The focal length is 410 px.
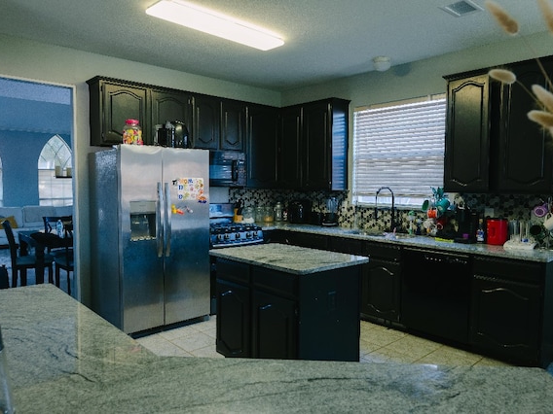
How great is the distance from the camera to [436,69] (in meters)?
4.32

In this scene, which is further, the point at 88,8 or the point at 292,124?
the point at 292,124

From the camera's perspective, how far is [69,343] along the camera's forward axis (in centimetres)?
128

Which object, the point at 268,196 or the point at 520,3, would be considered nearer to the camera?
the point at 520,3

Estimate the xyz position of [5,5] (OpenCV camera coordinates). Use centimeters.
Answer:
(-207, -154, 312)

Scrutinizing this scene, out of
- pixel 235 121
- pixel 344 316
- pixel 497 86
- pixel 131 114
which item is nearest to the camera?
pixel 344 316

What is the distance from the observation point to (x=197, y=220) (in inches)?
165

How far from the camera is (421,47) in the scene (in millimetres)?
4007

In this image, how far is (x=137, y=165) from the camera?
12.3ft

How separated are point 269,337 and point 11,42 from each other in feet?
11.6

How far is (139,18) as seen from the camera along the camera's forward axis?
333 cm

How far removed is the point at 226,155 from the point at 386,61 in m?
2.08

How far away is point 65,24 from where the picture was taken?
3.47m

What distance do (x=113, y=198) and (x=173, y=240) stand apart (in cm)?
69

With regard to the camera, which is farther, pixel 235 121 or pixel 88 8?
pixel 235 121

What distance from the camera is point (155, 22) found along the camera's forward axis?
134 inches

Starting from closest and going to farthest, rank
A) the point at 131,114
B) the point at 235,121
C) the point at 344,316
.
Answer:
the point at 344,316
the point at 131,114
the point at 235,121

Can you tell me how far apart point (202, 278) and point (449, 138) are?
9.14ft

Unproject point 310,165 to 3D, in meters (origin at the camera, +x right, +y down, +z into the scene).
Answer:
(0.42, -0.52, 5.19)

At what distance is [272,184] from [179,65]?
1.88 metres

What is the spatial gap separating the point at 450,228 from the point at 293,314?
2.29 metres

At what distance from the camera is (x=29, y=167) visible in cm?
1004

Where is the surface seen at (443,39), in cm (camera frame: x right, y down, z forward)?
(152, -153, 379)
